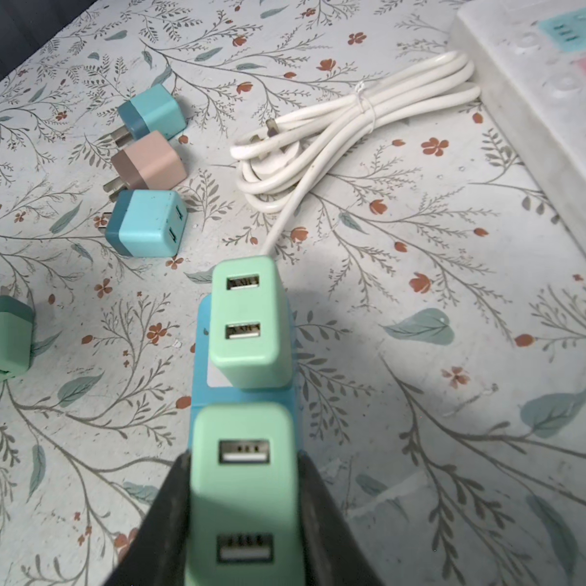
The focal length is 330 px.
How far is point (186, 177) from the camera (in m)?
0.263
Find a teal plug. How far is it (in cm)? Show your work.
Location: (244, 526)
Opposite edges: (190, 494), (298, 494)
Size in the image = 298 − 190 = 108 px
Physical size ≈ 2.5 cm
Depth = focal length × physical size ÷ size in the image = 330 × 2.5 ÷ 108 = 7.6 cm
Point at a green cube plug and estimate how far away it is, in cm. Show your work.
Location: (248, 336)
Opposite edges: (243, 258), (252, 388)
Size in the image = √((252 − 243)² + (388 − 258)²) = 130 px
Physical size ≈ 4.8 cm
Depth = focal length × physical size ÷ size in the image = 330 × 4.8 ÷ 130 = 12.2 cm
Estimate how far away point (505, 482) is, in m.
0.139
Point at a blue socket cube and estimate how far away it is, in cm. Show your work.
Location: (150, 214)
Opposite edges: (108, 222), (185, 224)
Size in the image = √((185 − 108)² + (224 − 222)²) = 77 px
Physical size ≈ 5.1 cm
Depth = focal length × physical size ÷ size in the image = 330 × 5.1 ÷ 77 = 21.9 cm
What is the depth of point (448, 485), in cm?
14.3
